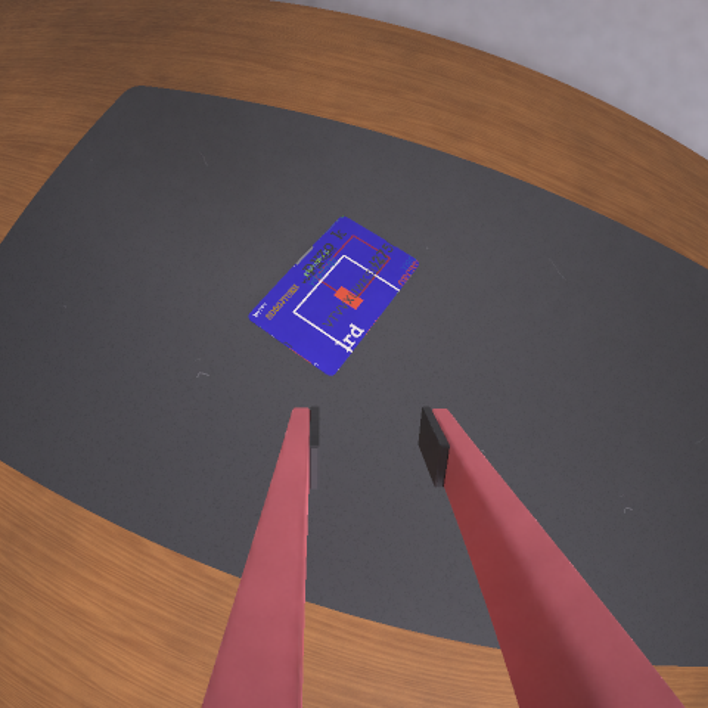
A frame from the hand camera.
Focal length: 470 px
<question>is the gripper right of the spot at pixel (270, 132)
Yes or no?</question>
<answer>yes</answer>
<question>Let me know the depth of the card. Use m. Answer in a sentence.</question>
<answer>The camera is separated from the card by 0.244 metres.</answer>
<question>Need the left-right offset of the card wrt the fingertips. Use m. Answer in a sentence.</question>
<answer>The lateral shift required before the jaws line up with the card is 0.007 metres to the left.</answer>
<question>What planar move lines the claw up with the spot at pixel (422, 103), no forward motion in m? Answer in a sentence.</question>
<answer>To line the gripper up with the spot at pixel (422, 103), it should move 0.064 metres to the right and 0.144 metres up.</answer>
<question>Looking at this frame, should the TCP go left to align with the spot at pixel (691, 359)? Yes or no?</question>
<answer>no</answer>
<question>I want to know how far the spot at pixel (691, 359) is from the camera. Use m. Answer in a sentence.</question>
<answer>The camera is separated from the spot at pixel (691, 359) by 0.248 metres.</answer>
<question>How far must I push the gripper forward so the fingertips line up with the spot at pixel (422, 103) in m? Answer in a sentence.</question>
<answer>The approach depth from the fingertips to the spot at pixel (422, 103) is about 0.245 metres.</answer>
